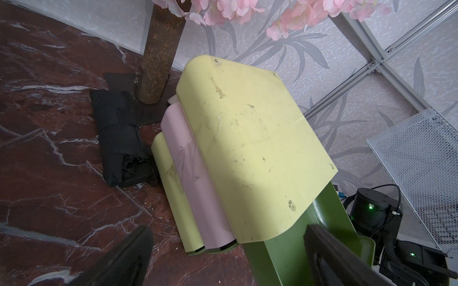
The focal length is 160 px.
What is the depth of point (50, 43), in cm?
33.3
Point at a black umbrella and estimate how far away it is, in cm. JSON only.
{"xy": [121, 143], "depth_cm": 26.3}
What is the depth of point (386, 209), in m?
0.295
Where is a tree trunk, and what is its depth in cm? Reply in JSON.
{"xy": [158, 54], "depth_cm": 29.3}
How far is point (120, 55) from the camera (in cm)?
41.7
